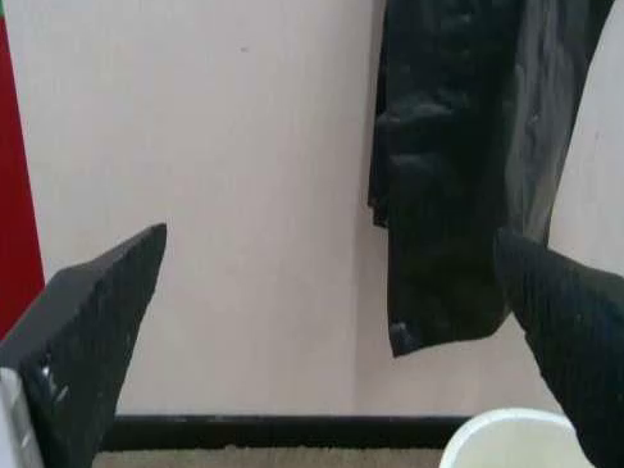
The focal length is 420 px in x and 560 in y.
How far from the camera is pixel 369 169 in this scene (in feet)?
1.71

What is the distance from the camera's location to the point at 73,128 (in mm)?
507

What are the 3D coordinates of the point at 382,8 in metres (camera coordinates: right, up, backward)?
(0.085, 0.207, -0.512)

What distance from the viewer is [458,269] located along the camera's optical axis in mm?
510

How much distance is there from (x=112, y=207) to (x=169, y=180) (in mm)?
84

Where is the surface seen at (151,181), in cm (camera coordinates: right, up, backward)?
(-21.4, 5.2, -54.1)

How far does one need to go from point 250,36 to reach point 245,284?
260mm

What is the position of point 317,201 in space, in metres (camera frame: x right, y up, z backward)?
(0.006, 0.033, -0.582)

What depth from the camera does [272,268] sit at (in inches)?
23.91

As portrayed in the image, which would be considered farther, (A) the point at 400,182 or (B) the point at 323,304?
(B) the point at 323,304

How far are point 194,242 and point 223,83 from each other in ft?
0.57

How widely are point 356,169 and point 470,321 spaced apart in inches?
8.19

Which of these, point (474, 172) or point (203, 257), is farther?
point (203, 257)

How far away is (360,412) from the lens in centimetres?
71.3

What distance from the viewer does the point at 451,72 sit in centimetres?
45.7

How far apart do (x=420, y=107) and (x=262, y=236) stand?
253 millimetres

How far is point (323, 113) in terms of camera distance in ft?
1.78

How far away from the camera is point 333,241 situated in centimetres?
60.5

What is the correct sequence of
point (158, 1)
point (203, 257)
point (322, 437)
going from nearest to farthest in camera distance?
1. point (158, 1)
2. point (203, 257)
3. point (322, 437)

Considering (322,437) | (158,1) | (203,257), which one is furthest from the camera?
(322,437)

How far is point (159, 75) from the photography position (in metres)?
0.50

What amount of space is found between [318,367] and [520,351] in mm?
342
